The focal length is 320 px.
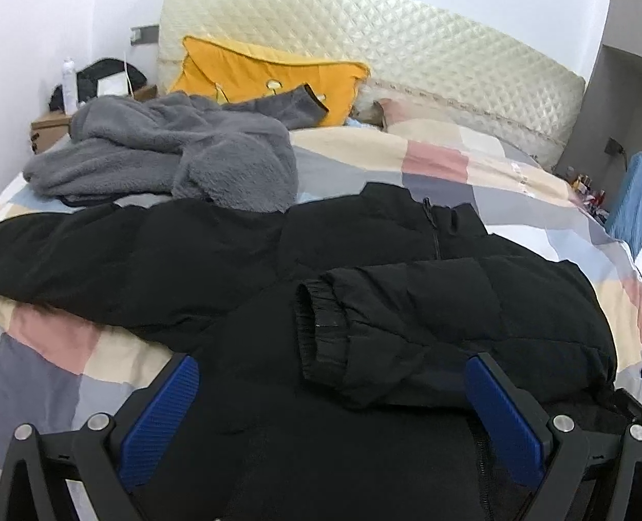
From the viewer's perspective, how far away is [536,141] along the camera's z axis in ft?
3.470

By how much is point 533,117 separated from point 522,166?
0.408m

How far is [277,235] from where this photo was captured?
0.407 meters

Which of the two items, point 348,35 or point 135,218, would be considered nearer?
point 135,218

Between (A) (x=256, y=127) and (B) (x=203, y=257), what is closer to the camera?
(B) (x=203, y=257)

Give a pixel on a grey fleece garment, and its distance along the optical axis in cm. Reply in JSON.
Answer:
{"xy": [170, 157], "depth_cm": 50.9}

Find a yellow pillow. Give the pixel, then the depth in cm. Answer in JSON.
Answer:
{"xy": [263, 75], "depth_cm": 87.4}

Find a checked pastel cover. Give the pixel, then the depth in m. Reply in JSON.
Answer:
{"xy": [437, 162], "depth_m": 0.728}

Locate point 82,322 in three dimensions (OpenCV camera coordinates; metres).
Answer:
(-0.285, 0.072, 0.294)

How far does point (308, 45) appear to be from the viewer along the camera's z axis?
0.919 m

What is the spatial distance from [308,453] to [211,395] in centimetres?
9.6

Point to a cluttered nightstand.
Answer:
[52,126]

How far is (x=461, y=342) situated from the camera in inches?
10.09

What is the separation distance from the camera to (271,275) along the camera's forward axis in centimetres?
35.2

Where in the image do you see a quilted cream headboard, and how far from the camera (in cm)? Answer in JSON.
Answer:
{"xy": [386, 39], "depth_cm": 89.7}

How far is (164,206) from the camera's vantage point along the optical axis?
0.364 metres

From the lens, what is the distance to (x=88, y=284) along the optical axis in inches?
11.01

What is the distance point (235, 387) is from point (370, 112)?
1.060 metres

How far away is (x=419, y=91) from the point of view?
99.7 centimetres

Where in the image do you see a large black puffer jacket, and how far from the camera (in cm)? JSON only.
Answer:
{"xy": [335, 275], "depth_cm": 28.1}

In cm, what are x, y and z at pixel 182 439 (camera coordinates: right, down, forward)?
(-10.9, 13.8, 20.0)

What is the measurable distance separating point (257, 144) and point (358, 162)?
26.1 cm

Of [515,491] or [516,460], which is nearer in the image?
[516,460]
